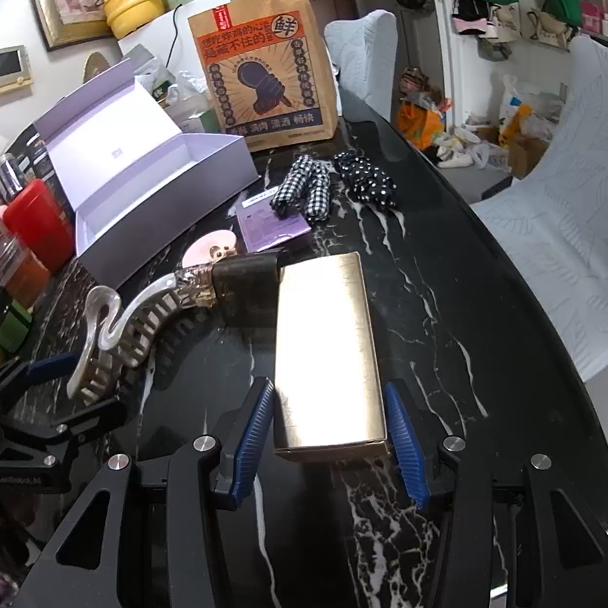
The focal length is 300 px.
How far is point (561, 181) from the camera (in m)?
0.491
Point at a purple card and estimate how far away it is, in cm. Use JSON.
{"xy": [272, 226], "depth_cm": 23.2}
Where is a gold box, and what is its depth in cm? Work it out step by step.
Pixel: (326, 348)
Edge pixels: (274, 363), (375, 353)
Size in the image = √((375 − 274)² + (363 − 353)²) = 101 px
Physical size ≈ 4.3 cm
Depth = focal length × physical size ÷ size in the image = 300 × 4.3 ÷ 101 = 12.8 cm
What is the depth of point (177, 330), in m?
0.208
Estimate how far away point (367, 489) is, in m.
0.122
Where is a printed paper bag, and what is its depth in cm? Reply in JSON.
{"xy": [263, 64], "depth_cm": 28.5}
